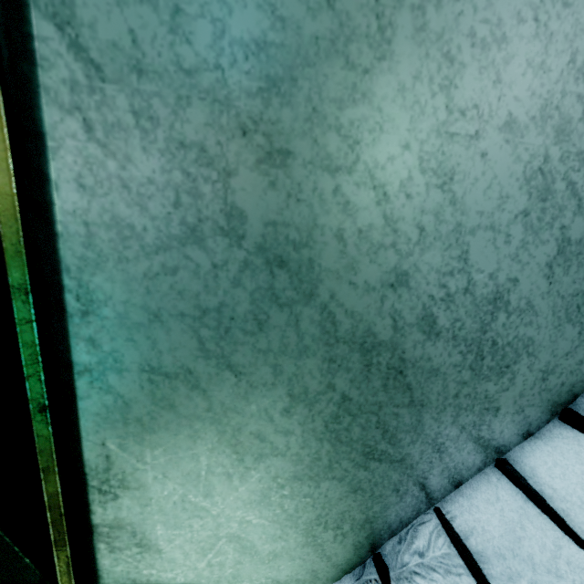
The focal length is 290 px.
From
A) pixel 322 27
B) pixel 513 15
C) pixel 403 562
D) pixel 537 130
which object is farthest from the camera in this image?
pixel 403 562

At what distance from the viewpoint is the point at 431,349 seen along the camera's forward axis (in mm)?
668

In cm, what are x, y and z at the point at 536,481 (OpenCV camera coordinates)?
(59, 46, 70)

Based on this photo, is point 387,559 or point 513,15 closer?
point 513,15

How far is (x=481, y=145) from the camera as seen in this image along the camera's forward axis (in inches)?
22.2

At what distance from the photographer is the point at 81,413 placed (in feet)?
1.94

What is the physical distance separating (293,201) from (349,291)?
21 centimetres

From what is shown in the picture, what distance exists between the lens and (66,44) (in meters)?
0.44

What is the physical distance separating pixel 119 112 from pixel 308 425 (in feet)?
2.32

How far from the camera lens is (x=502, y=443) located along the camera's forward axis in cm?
78

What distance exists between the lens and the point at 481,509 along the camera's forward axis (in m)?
0.73

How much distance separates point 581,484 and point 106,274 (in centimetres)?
109

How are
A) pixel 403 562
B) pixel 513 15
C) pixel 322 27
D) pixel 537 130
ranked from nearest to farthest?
pixel 322 27
pixel 513 15
pixel 537 130
pixel 403 562

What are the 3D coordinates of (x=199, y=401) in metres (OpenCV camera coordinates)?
(-0.20, 0.23, 0.62)

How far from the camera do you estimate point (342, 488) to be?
0.74 metres

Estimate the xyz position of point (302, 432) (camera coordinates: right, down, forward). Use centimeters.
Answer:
(2, 33, 68)

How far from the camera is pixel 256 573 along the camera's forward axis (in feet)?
2.55

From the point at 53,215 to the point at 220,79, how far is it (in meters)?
0.36

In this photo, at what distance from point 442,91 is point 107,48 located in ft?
1.84

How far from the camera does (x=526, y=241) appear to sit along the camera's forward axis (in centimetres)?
63

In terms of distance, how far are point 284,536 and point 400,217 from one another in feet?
2.73

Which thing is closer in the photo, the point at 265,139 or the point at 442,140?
the point at 265,139

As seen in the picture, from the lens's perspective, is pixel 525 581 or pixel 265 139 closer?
pixel 265 139
